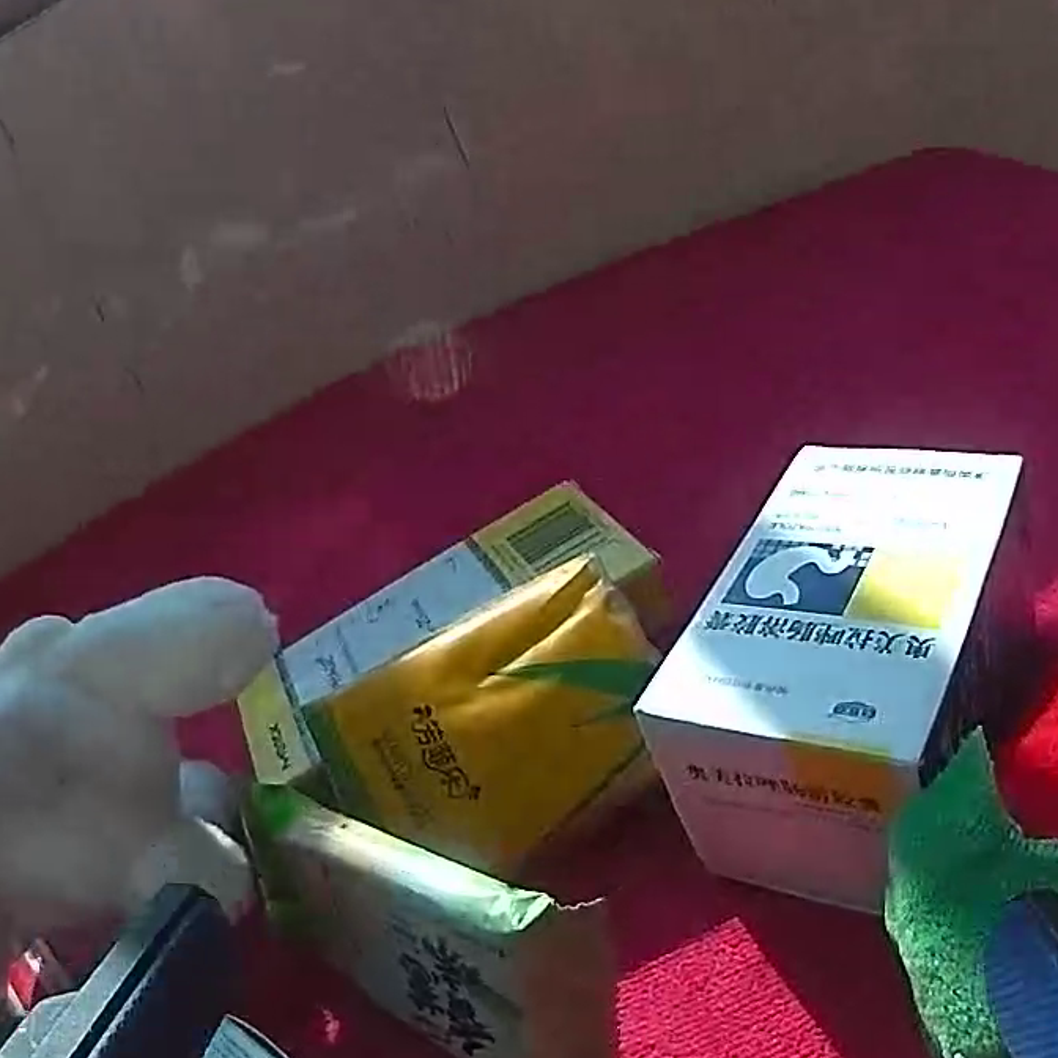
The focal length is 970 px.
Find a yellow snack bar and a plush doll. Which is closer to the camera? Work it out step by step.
Yellow snack bar: pixel (493, 742), depth ≈ 19.4 cm
Plush doll: pixel (48, 806), depth ≈ 17.0 cm
Compare the depths: 17.0 < 19.4
Closer to the camera: plush doll
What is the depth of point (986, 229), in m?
0.368
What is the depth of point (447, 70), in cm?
40.4
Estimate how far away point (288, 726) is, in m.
0.237
